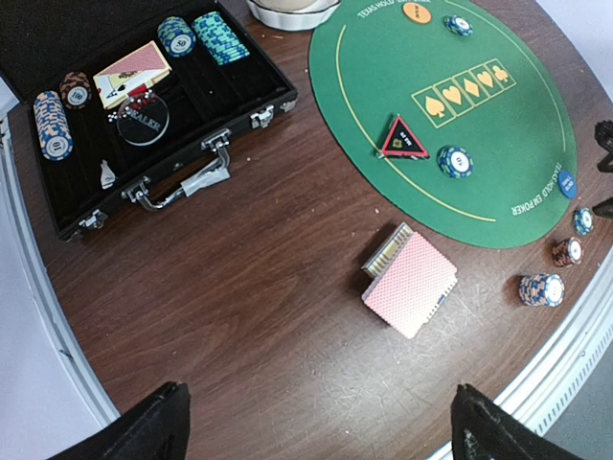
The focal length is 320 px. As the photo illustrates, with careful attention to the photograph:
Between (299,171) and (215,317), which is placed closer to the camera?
(215,317)

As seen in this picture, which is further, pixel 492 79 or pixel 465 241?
pixel 492 79

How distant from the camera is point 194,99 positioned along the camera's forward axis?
1.050ft

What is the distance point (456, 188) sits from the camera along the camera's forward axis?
1.220 feet

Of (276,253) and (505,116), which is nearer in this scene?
(276,253)

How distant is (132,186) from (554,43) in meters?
0.840

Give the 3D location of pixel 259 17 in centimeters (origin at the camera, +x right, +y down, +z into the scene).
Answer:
(-7.5, -29.9, 36.0)

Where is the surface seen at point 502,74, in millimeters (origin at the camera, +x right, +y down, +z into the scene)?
(314, -277, 429)

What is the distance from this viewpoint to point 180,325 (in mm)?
302

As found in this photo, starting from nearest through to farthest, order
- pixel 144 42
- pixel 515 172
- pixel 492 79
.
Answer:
pixel 144 42 < pixel 515 172 < pixel 492 79

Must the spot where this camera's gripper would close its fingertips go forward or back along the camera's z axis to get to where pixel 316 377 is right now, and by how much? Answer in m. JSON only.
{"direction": "forward", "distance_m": 0.220}

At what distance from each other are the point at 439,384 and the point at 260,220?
27.5 cm

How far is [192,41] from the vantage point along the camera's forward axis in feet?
1.074

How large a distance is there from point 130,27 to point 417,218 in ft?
1.429

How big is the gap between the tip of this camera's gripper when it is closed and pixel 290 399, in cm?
24.1

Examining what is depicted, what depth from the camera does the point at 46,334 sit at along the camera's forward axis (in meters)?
0.308

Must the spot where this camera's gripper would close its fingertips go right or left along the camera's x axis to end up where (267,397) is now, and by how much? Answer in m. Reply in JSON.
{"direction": "left", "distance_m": 0.049}

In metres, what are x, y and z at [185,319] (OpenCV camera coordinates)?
(-0.132, 0.081, 0.304)

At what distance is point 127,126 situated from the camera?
0.298 meters

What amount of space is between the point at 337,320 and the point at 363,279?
0.051m

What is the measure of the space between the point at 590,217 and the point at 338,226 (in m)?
0.433

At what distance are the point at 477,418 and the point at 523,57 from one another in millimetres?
647

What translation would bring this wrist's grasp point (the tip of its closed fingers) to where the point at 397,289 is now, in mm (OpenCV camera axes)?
(79, -4, 211)

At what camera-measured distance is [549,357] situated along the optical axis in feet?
1.170

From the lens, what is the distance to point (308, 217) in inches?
13.40

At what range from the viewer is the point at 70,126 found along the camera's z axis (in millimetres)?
300

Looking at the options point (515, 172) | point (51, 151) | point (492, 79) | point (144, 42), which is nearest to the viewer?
point (51, 151)
